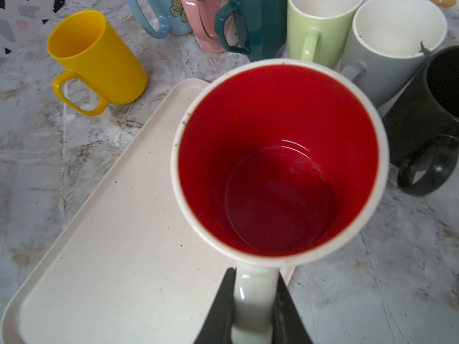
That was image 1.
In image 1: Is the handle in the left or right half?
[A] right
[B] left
A
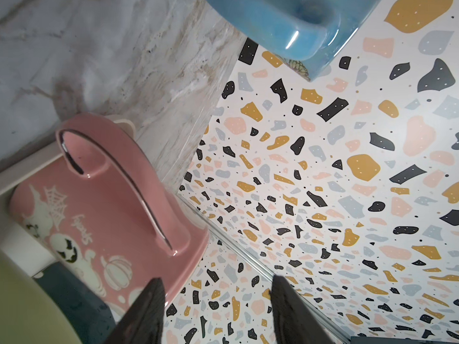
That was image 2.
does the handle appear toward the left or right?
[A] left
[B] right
A
